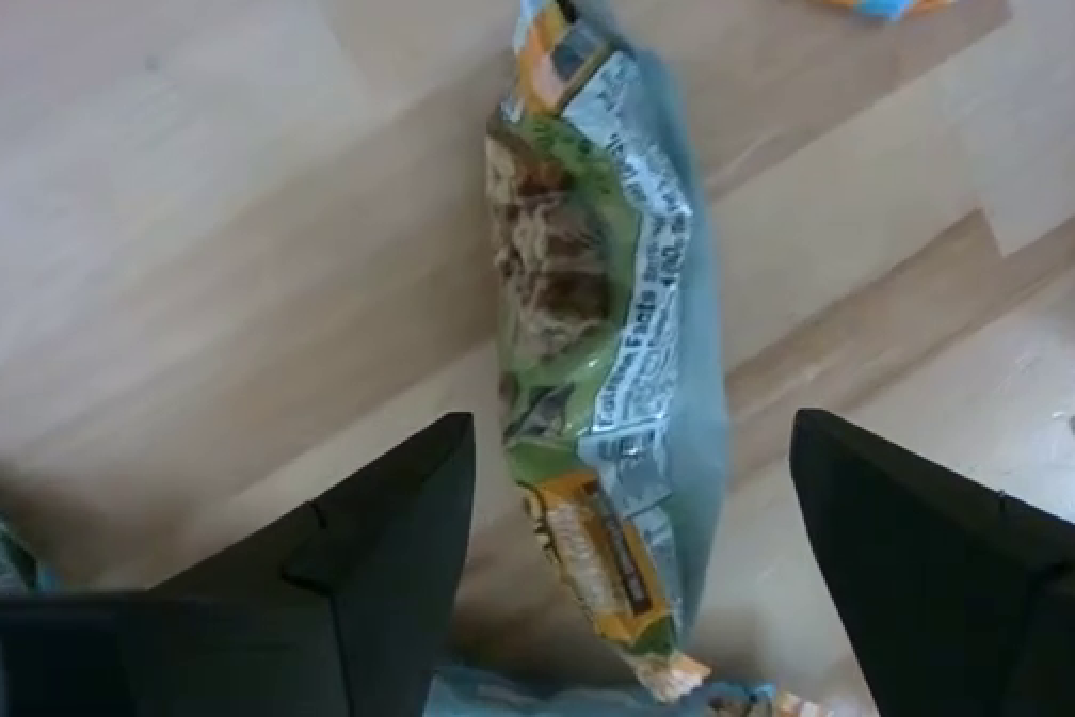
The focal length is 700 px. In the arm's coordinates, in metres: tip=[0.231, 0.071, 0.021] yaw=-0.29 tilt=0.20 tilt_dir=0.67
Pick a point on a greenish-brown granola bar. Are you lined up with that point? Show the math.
Greenish-brown granola bar: pixel (602, 355)
Going straight down, the gripper lands at: (639, 425)
Error right in the picture ≈ -0.006 m
Error up in the picture ≈ 0.014 m
Picture right, in the arm's axes = (cos(yaw), sin(yaw)) = (cos(-0.29), sin(-0.29)) = (0.958, -0.286)
Picture up, in the arm's axes = (-sin(yaw), cos(yaw)) = (0.286, 0.958)
Move = error right × picture right + error up × picture up = -0.006 × (0.958, -0.286) + 0.014 × (0.286, 0.958) = (-0.002, 0.015) m
Goal = tip + move = (0.231, 0.071) + (-0.002, 0.015) = (0.229, 0.086) m
Distance to move = √((-0.002)² + 0.015²) = 0.015 m
Lined up (within 0.02 m)? 0.015 < 0.02, so yes
